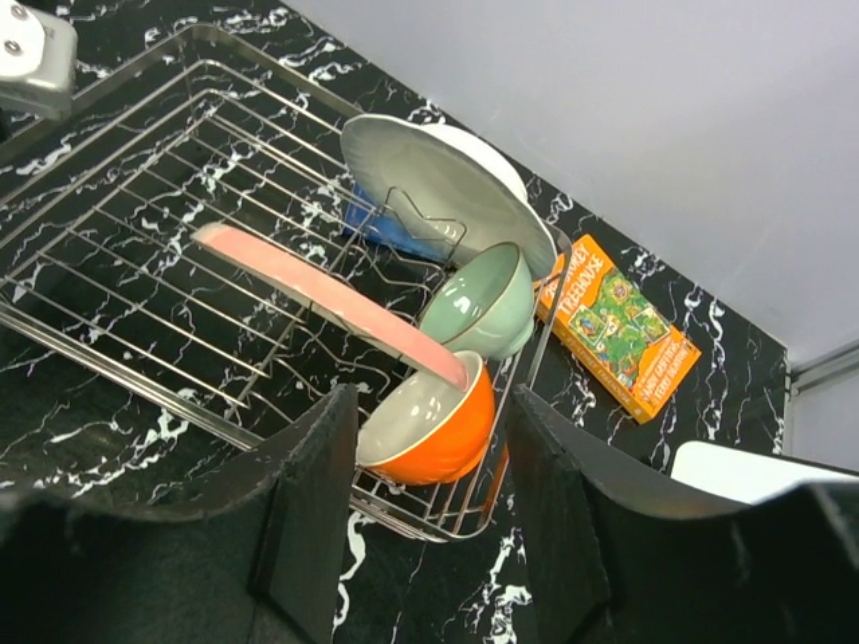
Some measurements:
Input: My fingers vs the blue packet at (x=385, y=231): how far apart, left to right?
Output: 49 millimetres to the left
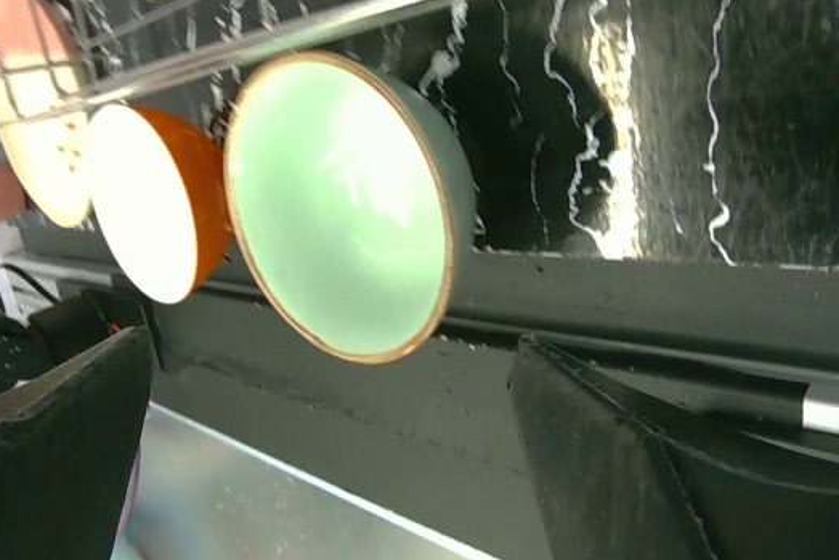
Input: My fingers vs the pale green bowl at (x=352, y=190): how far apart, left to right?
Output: 11 millimetres to the right
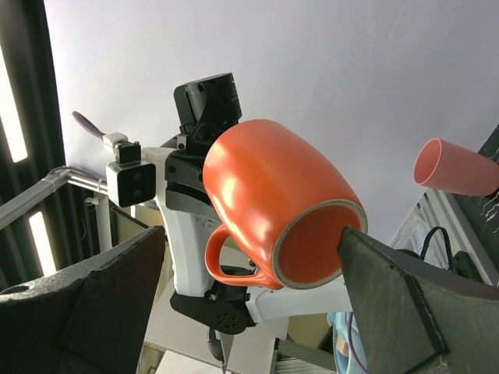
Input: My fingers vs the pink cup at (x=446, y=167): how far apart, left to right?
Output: 291 millimetres to the right
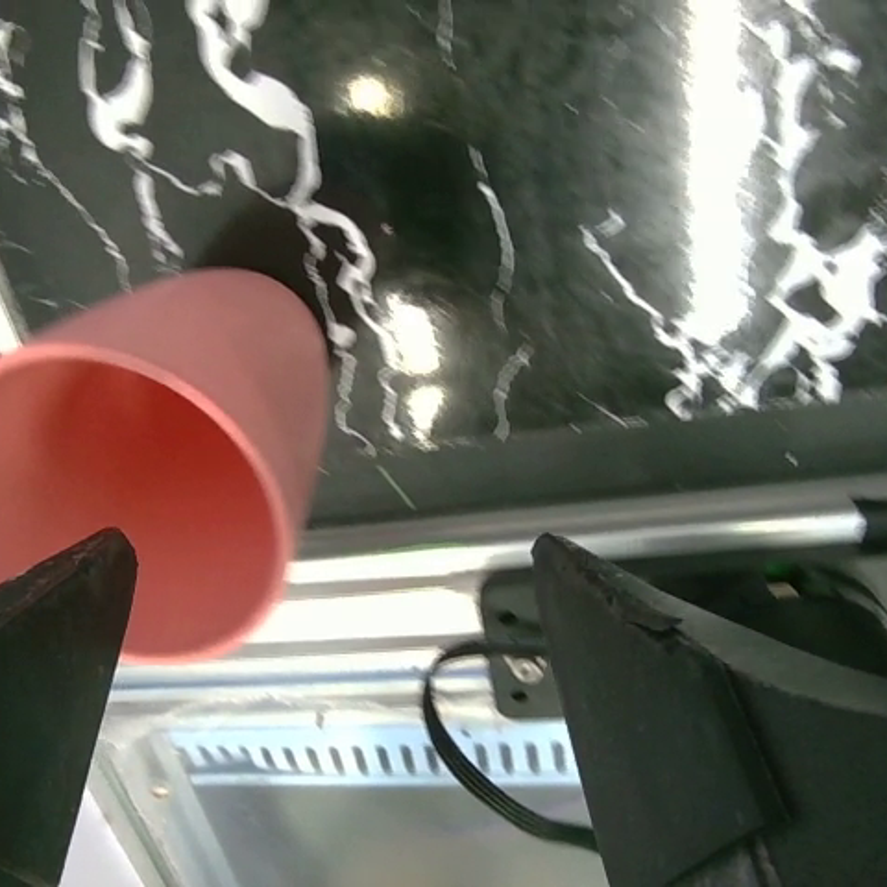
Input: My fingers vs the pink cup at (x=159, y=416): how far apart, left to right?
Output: 55 millimetres to the left
